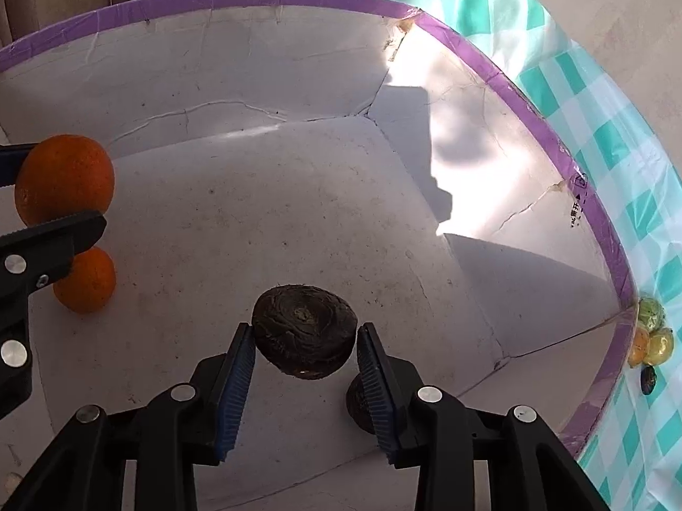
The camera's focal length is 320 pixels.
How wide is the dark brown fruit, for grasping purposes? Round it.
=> ~4 cm
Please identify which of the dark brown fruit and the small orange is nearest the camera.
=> the dark brown fruit
